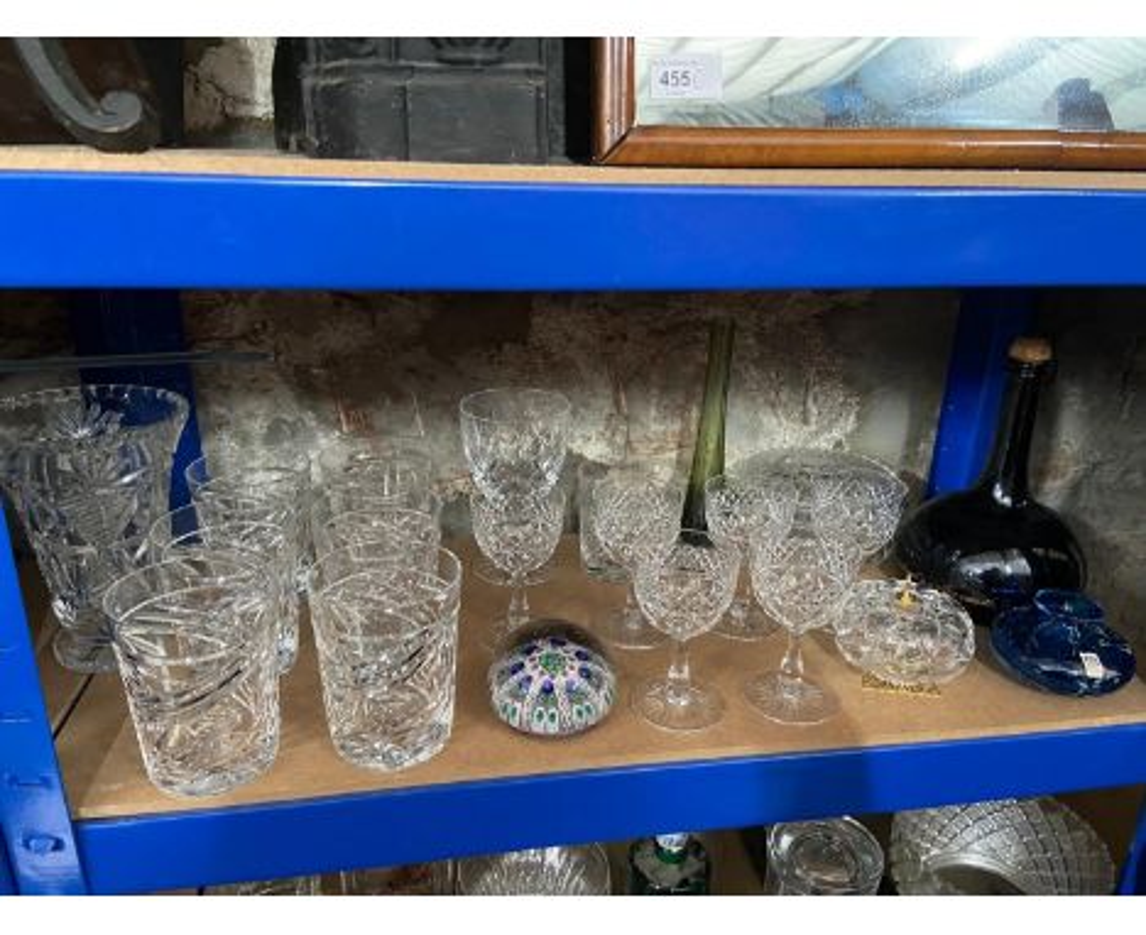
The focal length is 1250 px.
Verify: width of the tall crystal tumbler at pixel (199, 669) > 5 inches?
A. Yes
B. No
B. No

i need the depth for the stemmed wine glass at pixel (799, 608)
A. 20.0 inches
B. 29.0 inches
B. 29.0 inches

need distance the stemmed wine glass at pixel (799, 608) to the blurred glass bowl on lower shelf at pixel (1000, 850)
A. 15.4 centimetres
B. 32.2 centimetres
B. 32.2 centimetres

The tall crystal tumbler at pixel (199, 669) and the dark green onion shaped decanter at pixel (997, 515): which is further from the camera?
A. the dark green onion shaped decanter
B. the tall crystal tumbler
A. the dark green onion shaped decanter

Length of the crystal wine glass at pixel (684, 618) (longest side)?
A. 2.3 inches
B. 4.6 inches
B. 4.6 inches

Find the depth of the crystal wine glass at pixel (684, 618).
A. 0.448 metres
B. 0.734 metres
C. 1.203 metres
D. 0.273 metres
B. 0.734 metres

